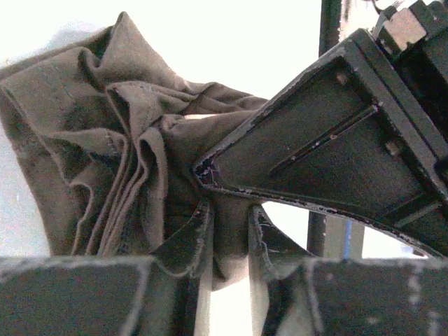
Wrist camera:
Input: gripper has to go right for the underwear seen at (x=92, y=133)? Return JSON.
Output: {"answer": false}
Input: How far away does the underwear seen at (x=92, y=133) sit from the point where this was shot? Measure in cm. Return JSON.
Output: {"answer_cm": 10.5}
